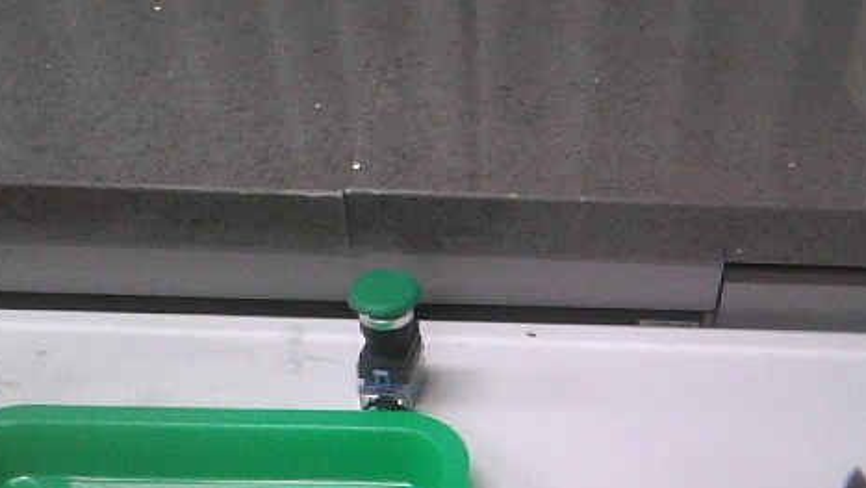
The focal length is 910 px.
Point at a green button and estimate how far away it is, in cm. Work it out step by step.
Pixel: (382, 292)
Edges: (349, 294), (420, 294)
Size in the image = 420 - 349 = 71 px
Physical size: about 3.7 cm
Depth = focal length * physical size / size in the image = 910 * 3.7 / 71 = 47.4 cm
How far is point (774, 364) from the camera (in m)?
0.554
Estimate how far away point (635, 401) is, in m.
0.526
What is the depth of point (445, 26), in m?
0.718
